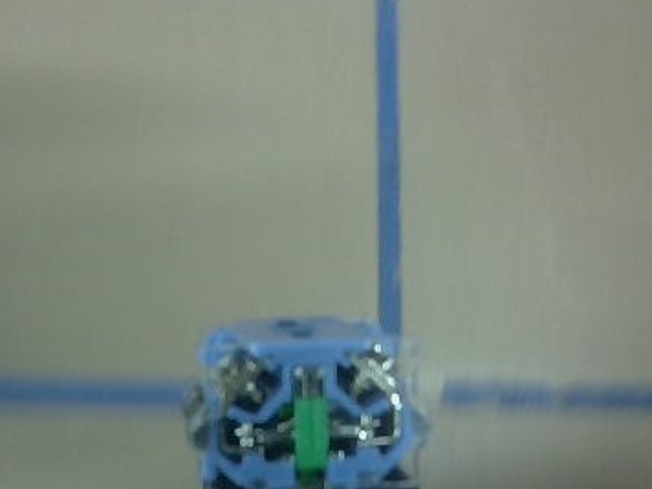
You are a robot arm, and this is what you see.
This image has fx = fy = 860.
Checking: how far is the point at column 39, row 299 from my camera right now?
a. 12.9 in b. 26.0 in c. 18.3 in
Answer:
a
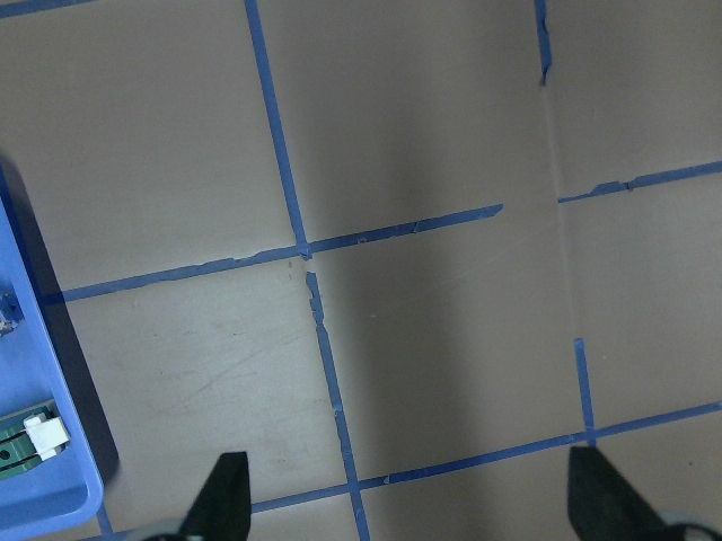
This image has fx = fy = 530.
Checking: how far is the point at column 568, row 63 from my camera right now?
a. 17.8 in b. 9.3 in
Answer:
a
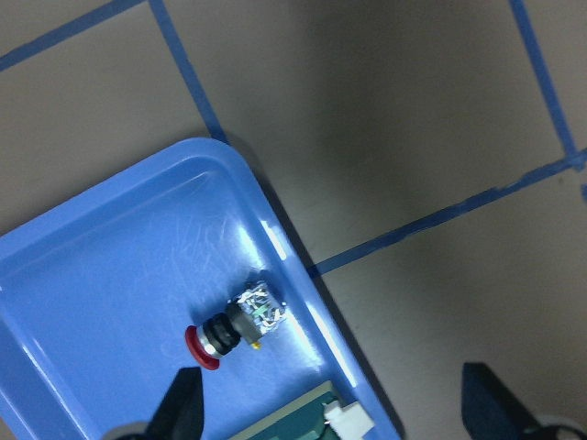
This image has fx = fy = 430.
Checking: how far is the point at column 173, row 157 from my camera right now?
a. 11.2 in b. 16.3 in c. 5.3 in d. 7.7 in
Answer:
a
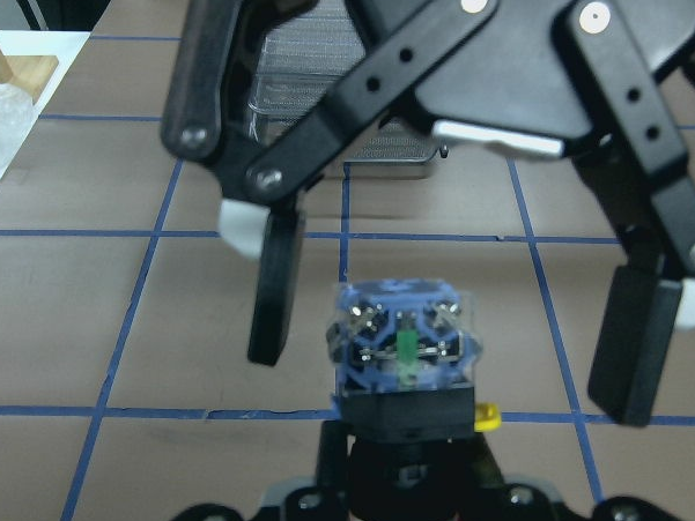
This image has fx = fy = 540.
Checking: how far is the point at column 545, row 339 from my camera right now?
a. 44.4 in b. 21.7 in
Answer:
b
